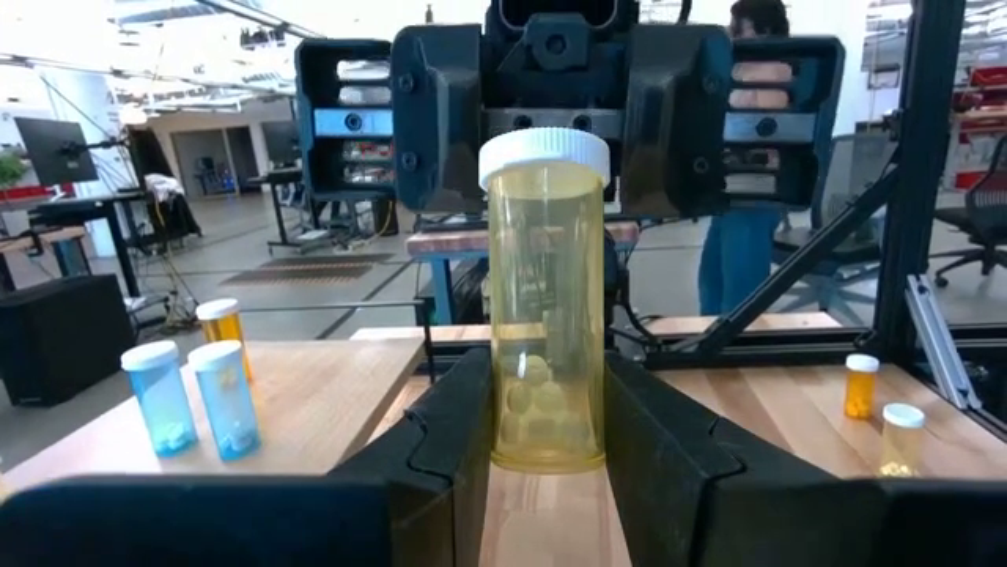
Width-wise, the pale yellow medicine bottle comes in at 2.4 cm.
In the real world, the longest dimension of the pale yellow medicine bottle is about 7.3 cm.
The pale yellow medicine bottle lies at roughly 10.4 cm from the camera.
